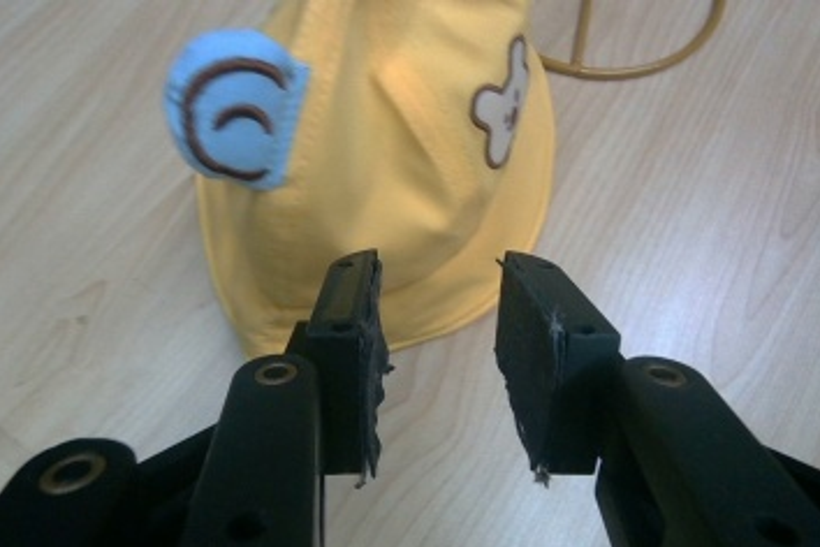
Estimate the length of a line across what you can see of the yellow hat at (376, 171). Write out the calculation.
Physical size ≈ 18.7 cm
Endpoints: (196, 181), (553, 163)
Size in pixels = √((553 - 196)² + (181 - 163)²) = 357 px
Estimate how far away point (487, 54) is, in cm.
17.7
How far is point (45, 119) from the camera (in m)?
0.288
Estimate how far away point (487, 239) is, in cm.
23.2
